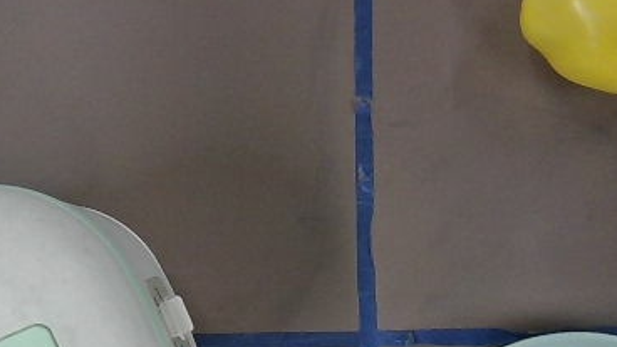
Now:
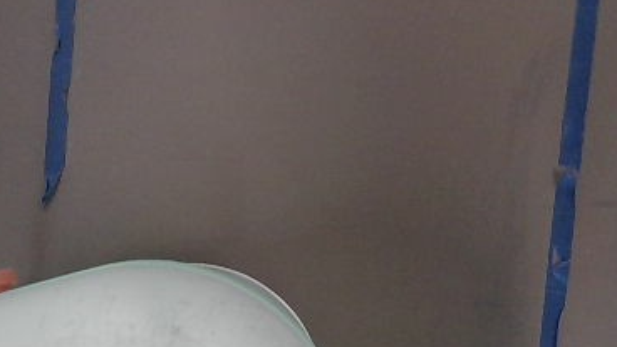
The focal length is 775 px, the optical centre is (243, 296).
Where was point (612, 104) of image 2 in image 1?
[393, 41]
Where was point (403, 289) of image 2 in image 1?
[238, 213]
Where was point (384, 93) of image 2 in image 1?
[204, 49]
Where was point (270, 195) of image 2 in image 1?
[119, 145]
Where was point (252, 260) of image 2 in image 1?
[109, 202]
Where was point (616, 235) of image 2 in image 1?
[408, 150]
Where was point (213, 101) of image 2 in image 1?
[62, 70]
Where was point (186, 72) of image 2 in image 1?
[36, 48]
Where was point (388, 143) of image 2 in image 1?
[212, 92]
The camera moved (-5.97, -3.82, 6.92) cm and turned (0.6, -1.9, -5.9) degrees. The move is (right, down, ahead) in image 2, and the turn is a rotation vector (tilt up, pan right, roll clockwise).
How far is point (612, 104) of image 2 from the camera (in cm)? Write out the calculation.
Match in image 1: (393, 41)
Lens distortion: small
Corrected for the turn = (393, 41) rotated by (-0.6, 1.9, 5.9) degrees = (444, 66)
Parallax in x = 444 - 612 = -168 px
Pixels from centre = 444 - 243 = 201 px
Depth = (focal length · move right - pixels from centre · move ahead) / parallax = (775 · (-5.97) - 201 · 6.92) / (-168) = (-4626.75 - 1390.92) / (-168) = -6017.67 / (-168) = 35.8 cm
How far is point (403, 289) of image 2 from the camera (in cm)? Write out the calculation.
Match in image 1: (238, 213)
Lens distortion: small
Corrected for the turn = (238, 213) rotated by (-0.6, 1.9, 5.9) degrees = (272, 222)
Parallax in x = 272 - 403 = -131 px
Pixels from centre = 272 - 243 = 29 px
Depth = (focal length · move right - pixels from centre · move ahead) / parallax = (775 · (-5.97) - 29 · 6.92) / (-131) = (-4626.75 - 200.68) / (-131) = -4827.43 / (-131) = 36.9 cm
